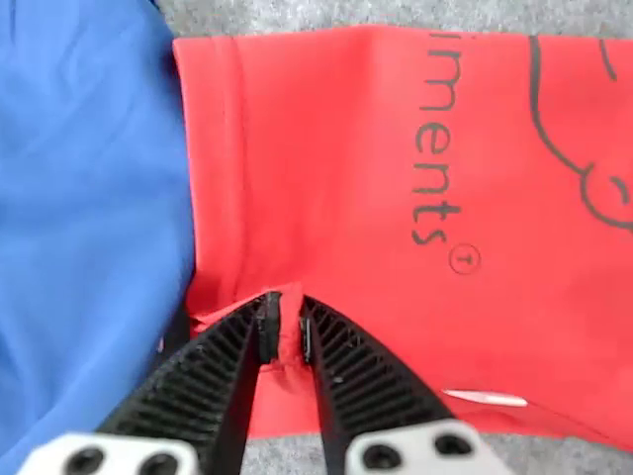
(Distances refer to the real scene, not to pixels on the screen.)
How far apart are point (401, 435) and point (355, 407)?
1.3cm

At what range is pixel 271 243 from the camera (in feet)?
0.46

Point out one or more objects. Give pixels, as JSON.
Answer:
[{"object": "blue shirt", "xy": [80, 198]}]

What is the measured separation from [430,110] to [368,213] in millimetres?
37

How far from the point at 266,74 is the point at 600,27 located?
0.386 feet

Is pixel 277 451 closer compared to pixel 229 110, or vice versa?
pixel 229 110

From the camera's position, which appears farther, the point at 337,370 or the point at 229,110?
the point at 229,110

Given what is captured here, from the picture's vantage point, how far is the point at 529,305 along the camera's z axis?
14.4 centimetres

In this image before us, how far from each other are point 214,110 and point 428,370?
0.340 feet

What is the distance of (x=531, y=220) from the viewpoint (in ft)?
0.47

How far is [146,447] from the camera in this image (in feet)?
0.24

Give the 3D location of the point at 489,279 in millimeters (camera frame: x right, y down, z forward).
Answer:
(57, 15, 141)

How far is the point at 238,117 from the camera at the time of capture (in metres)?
0.14

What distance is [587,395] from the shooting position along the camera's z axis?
0.482ft

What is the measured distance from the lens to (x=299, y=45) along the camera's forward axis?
5.45 inches

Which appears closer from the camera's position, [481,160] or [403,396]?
[403,396]

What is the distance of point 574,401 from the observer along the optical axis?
147 millimetres

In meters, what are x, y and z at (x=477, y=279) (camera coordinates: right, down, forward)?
(0.054, 0.015, 0.140)
